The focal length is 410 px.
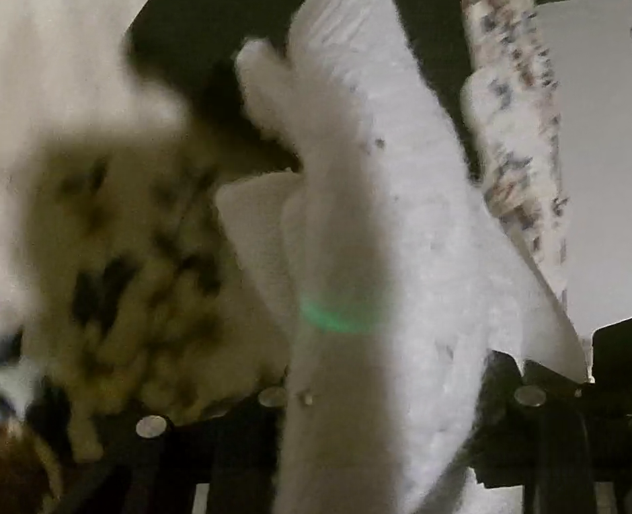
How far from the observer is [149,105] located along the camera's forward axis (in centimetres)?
22.8

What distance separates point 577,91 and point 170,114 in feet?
3.915

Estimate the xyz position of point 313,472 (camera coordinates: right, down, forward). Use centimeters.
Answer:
(-0.2, 4.0, 6.9)

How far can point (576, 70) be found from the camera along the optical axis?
980 millimetres

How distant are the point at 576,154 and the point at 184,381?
3.625 ft

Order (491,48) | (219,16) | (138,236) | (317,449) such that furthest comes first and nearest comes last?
1. (491,48)
2. (138,236)
3. (219,16)
4. (317,449)

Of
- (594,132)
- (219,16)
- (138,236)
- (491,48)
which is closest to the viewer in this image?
(219,16)

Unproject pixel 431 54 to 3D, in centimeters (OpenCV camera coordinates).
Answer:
(9.3, -17.0, 30.7)

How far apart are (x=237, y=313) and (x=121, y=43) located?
187 millimetres

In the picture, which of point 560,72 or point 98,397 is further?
point 560,72

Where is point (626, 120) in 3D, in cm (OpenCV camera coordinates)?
(85.1, -36.7, 85.2)

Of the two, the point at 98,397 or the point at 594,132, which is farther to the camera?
the point at 594,132

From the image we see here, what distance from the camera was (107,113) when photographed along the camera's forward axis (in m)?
0.210

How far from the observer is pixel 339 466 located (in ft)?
0.226

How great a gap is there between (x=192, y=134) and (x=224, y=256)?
8.1 cm

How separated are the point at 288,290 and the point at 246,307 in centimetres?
16.8

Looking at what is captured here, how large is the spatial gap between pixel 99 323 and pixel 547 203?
79.6cm

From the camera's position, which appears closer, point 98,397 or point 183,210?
point 98,397

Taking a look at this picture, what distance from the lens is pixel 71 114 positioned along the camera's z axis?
194 mm

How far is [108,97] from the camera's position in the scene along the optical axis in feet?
0.685

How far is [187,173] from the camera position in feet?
0.808

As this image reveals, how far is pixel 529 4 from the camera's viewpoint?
0.871 meters

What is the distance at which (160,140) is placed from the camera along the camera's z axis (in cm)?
23.4
